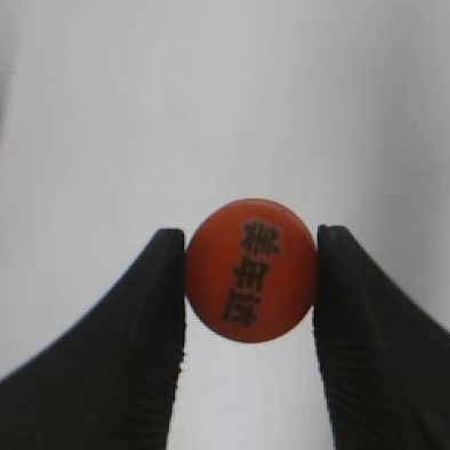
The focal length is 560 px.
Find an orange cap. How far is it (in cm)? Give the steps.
Position in the image: (251, 255)
Edge pixels: (251, 199), (251, 342)
Apparent size = 342 - 199 = 143 px
Actual size ≈ 2.9 cm
Distance = focal length · actual size / apparent size = 560 · 2.9 / 143 = 11.4 cm
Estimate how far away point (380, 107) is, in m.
0.382
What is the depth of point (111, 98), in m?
0.397
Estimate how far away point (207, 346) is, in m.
0.374
